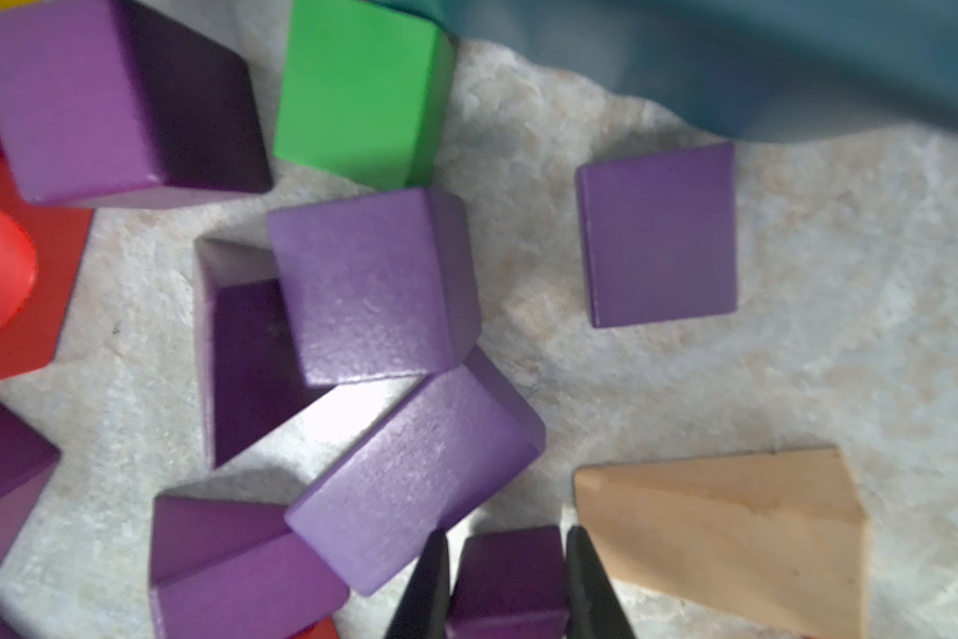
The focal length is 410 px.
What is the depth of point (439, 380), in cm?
8.5
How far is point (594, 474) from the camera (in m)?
0.10
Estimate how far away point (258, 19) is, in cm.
8.4
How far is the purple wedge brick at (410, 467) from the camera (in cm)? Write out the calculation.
Physical size ≈ 2.7 cm
Edge pixels: (376, 427), (458, 521)
Size in the image = √((458 − 376)² + (521 − 427)²) = 125 px
Distance from the camera = focal length × physical size ÷ size in the image = 410 × 2.7 ÷ 125 = 8.9 cm
